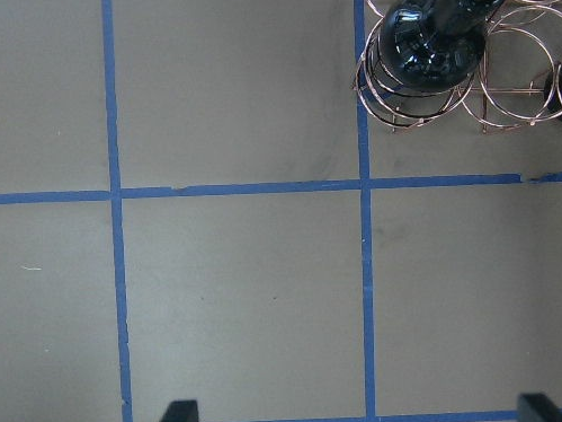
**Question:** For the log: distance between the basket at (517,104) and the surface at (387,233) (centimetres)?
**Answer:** About 17.8 centimetres, straight-line.

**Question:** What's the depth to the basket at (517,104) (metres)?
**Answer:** Roughly 0.492 metres.

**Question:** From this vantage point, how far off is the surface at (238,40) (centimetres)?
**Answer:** About 50.6 centimetres from the camera.

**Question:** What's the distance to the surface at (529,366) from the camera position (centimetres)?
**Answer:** It's about 50.6 centimetres away.

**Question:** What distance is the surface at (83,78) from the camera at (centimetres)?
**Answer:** Maybe 51.7 centimetres.

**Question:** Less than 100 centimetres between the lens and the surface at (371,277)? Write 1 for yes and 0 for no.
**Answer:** 1

